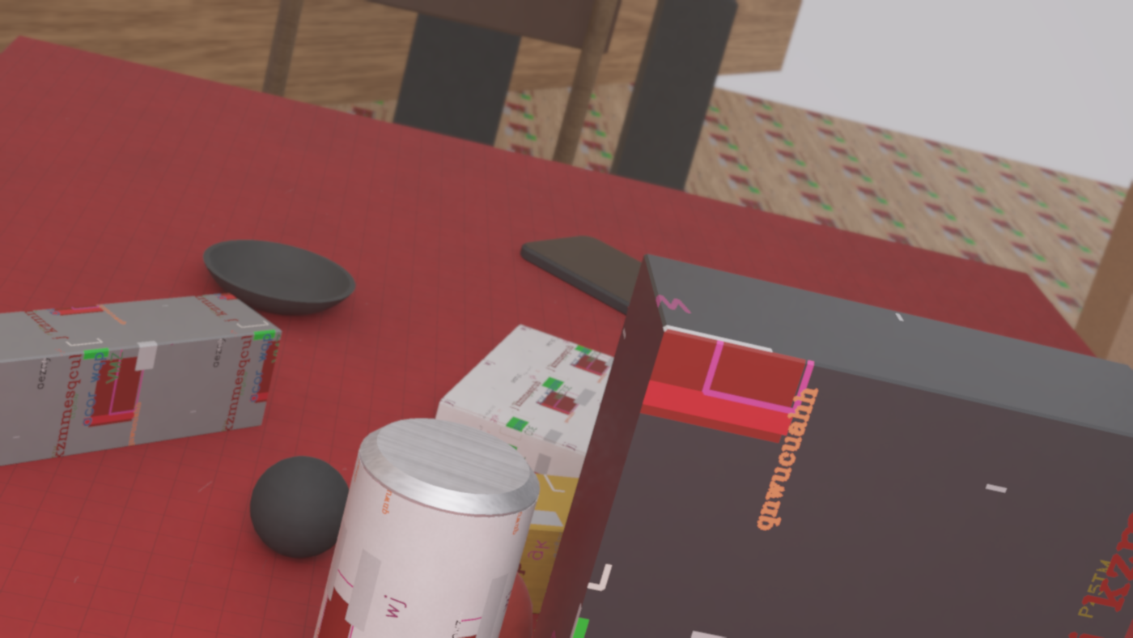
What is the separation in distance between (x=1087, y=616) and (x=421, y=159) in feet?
2.61

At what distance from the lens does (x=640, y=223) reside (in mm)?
1245

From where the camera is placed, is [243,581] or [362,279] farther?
[362,279]

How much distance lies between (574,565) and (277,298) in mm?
409

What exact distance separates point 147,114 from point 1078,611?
816mm

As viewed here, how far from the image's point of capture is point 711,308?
0.51 meters

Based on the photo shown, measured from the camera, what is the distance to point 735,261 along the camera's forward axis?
122.2cm

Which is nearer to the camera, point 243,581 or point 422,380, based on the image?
point 243,581

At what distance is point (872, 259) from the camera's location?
131.1 centimetres

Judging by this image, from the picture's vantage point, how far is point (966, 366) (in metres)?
0.52

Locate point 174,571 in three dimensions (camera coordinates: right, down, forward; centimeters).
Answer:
(-14.7, 9.4, 68.3)

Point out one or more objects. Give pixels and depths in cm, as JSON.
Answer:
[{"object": "bowl", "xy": [277, 277], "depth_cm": 97.1}]

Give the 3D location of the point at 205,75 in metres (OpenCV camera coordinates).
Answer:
(-0.748, -0.503, 3.779)

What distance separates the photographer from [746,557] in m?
0.51

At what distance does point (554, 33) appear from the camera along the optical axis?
229.9 cm

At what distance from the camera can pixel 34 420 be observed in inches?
28.44

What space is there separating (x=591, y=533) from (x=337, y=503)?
0.20 metres

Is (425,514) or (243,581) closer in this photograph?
(425,514)
